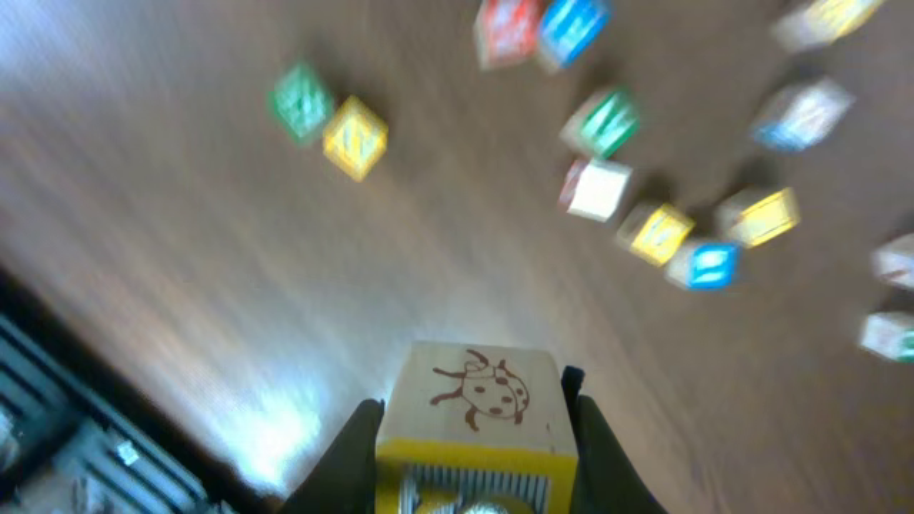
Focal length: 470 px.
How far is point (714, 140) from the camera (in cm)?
34.7
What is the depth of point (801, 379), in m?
0.413
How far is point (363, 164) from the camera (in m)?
0.297
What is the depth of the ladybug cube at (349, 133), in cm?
28.7
